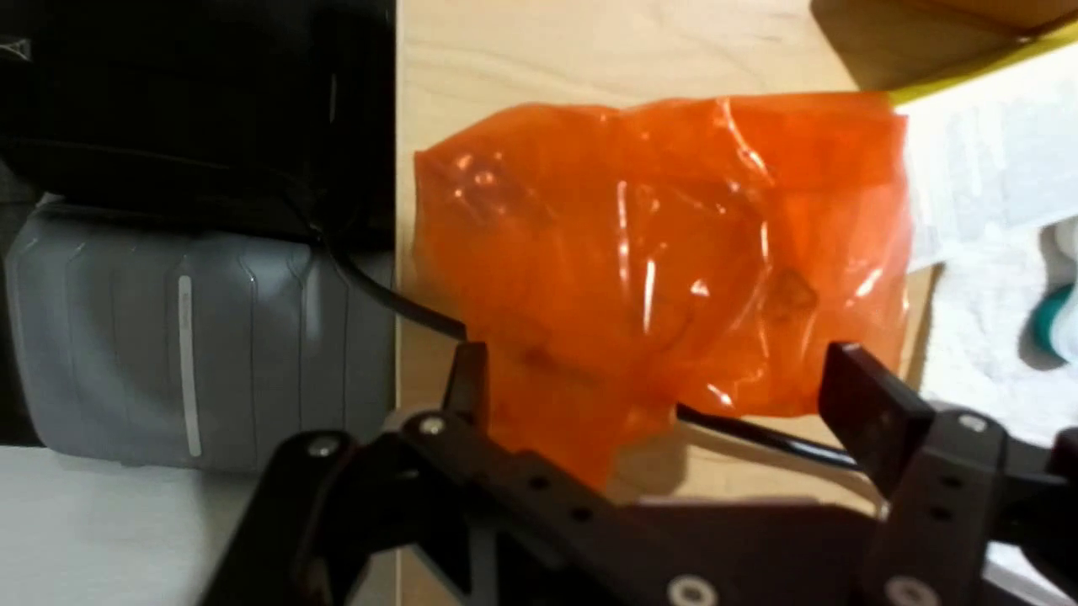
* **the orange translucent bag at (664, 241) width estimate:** 13.3 cm
